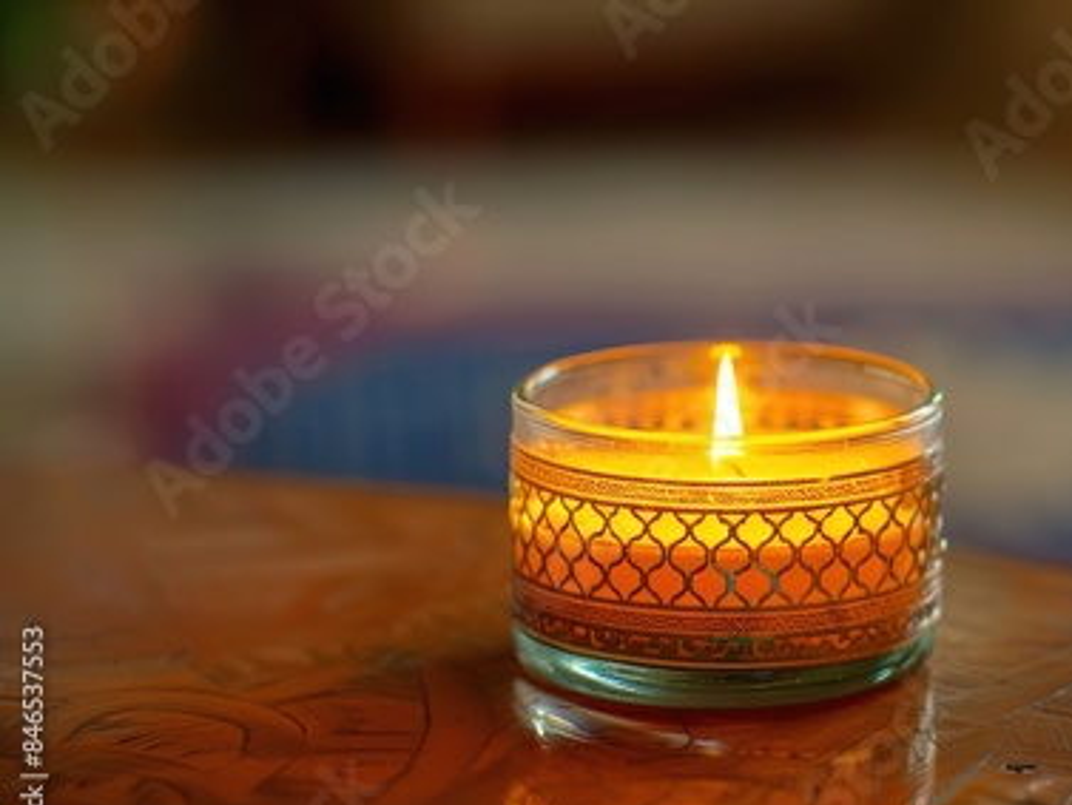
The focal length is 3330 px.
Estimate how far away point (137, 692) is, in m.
0.596
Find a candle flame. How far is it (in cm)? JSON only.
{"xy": [726, 411], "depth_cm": 59.5}
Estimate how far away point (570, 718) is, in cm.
57.7
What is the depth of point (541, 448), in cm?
58.7
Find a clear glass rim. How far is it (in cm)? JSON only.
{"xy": [700, 442], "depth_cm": 57.0}
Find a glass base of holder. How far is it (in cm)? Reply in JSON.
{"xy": [715, 678], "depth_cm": 57.4}
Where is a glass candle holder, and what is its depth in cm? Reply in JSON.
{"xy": [726, 524], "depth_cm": 57.1}
